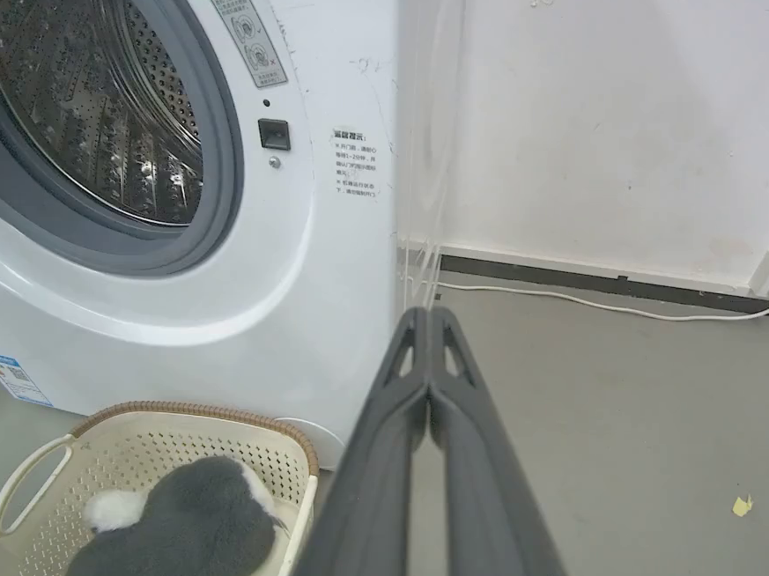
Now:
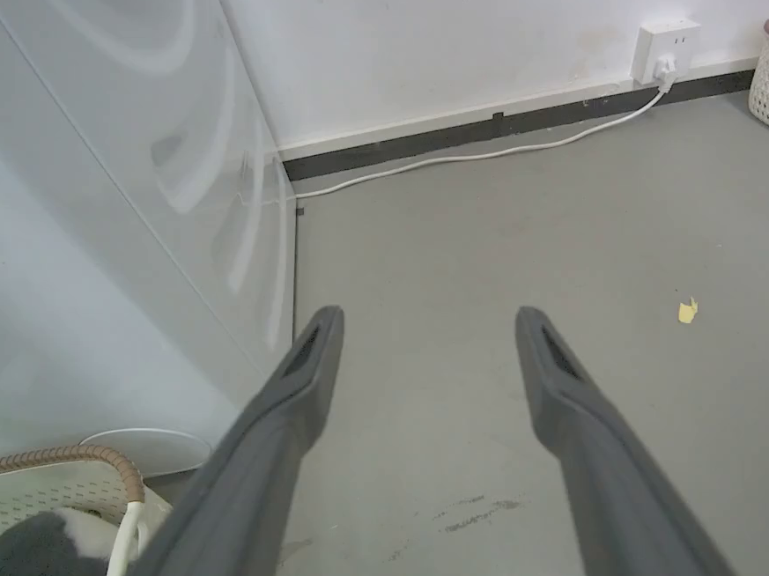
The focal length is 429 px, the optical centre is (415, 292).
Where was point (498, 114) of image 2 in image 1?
[622, 276]
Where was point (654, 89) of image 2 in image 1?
[767, 302]
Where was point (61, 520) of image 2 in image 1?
[240, 468]
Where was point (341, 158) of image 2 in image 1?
[484, 267]
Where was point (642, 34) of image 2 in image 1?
[768, 257]
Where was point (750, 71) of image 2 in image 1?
out of view
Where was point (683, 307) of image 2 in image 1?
[739, 501]
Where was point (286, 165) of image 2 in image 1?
[442, 257]
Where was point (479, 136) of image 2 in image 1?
[600, 287]
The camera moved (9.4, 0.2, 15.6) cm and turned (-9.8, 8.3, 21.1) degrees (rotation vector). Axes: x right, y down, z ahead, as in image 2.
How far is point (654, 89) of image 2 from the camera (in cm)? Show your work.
Match in image 1: (767, 302)
Lens distortion: too large to triangulate
Depth by eye ≈ 77.6 cm
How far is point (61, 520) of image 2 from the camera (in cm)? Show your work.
Match in image 1: (240, 468)
Lens distortion: too large to triangulate
Depth by eye ≈ 35.4 cm
